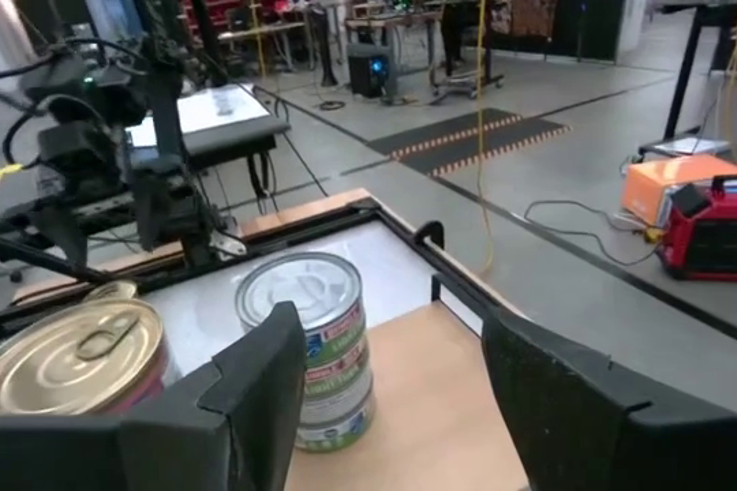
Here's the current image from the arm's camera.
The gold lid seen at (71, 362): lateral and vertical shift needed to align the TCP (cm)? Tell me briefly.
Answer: 14.7 centimeters left and 6.9 centimeters down, roughly.
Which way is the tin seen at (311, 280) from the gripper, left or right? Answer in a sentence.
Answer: For the tin seen at (311, 280), it's left.
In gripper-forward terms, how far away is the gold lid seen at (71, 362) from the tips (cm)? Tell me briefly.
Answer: 8.0 centimeters.
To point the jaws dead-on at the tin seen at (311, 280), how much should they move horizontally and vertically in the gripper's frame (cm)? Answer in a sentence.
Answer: It's 4.1 centimeters left and 7.2 centimeters down in the gripper's frame.
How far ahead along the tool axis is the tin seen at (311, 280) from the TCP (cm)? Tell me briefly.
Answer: 18.1 centimeters more.
